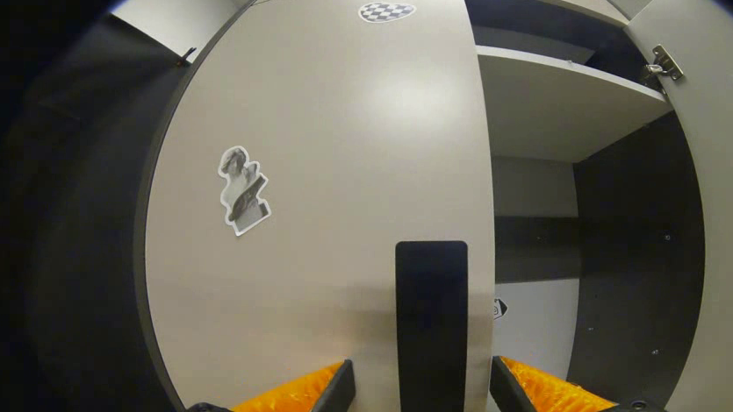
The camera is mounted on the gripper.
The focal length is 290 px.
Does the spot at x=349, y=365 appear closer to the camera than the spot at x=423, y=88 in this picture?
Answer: Yes
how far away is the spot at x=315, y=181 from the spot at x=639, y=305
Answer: 0.386 metres
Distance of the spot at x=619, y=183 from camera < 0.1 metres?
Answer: No
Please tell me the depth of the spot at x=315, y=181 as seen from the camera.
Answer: 0.164 metres
